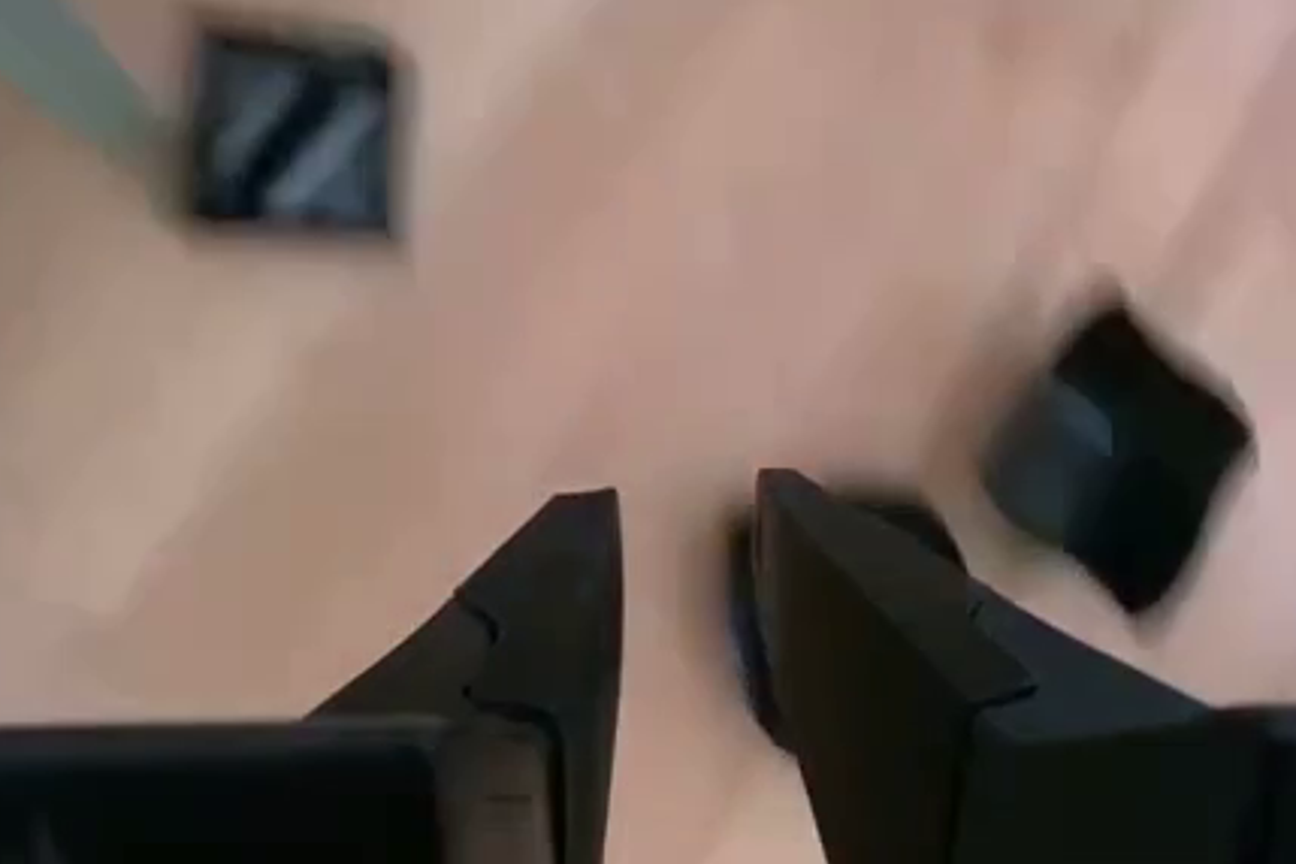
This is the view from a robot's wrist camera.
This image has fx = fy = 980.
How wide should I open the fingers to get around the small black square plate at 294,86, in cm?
5.9 cm

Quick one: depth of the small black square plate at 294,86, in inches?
11.4 in

